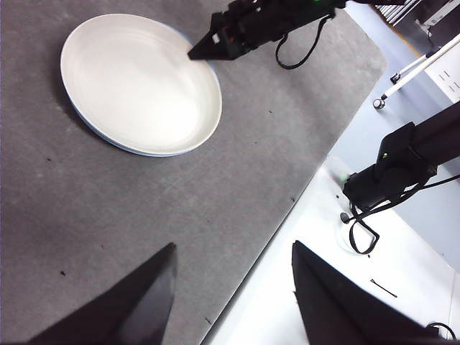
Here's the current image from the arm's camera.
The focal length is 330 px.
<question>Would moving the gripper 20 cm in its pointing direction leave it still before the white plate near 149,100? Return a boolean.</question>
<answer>true</answer>
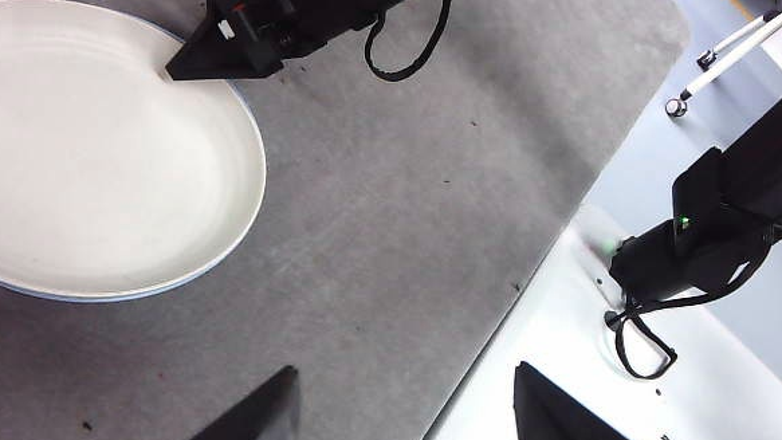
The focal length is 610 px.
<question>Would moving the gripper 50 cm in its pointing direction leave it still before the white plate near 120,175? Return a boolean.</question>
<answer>false</answer>
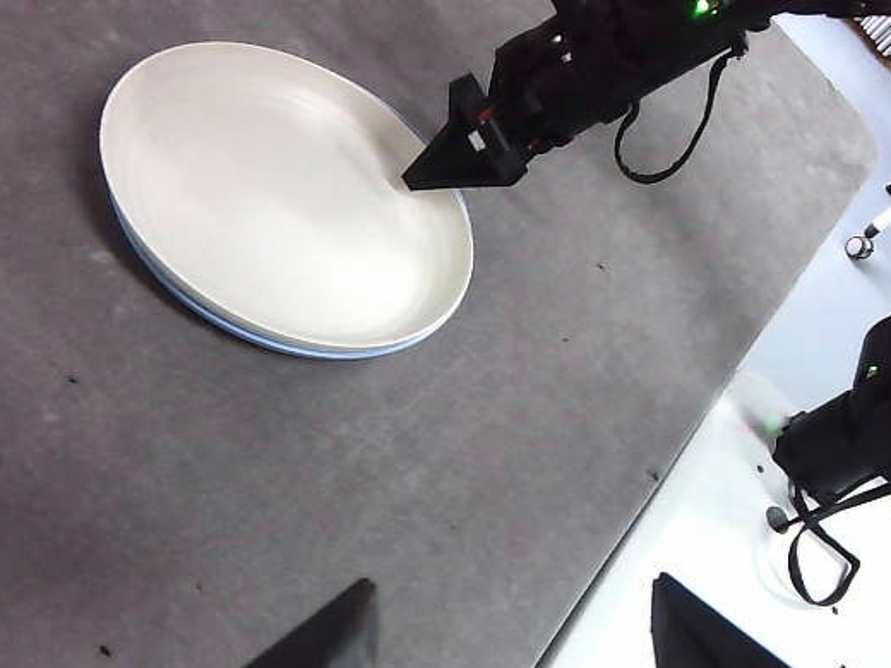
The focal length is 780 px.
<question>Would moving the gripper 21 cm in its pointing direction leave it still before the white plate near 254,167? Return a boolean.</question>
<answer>true</answer>
